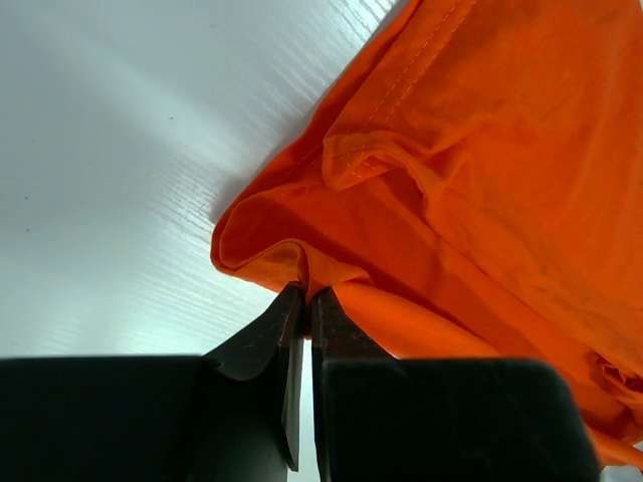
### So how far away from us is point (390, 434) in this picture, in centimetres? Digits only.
3.0

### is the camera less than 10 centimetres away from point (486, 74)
Nope

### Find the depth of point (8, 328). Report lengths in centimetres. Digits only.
19.5

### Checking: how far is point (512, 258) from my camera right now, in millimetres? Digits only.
247

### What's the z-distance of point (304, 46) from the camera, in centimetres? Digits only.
15.4

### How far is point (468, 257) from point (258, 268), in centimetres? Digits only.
13.4

